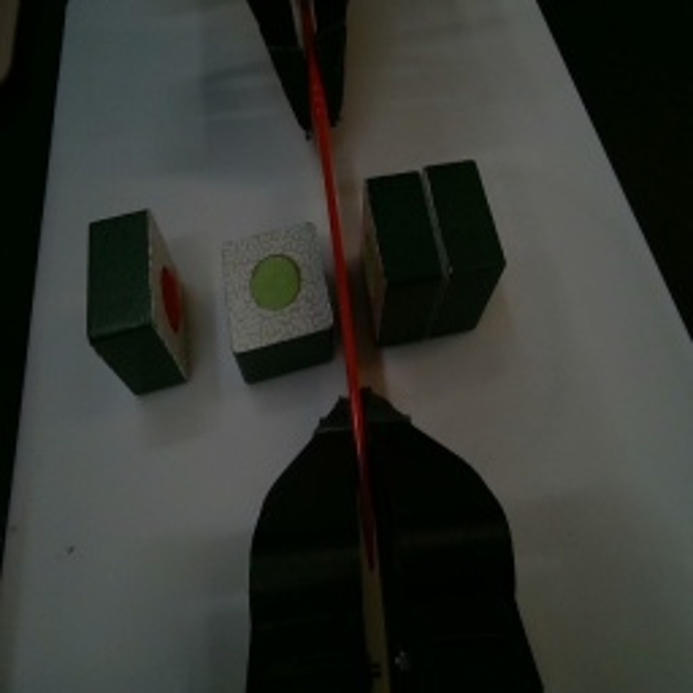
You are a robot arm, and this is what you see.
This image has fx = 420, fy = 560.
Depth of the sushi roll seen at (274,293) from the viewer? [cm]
14.0
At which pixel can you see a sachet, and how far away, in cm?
Not in the image
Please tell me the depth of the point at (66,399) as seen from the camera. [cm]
15.5
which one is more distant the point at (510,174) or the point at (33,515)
point at (510,174)
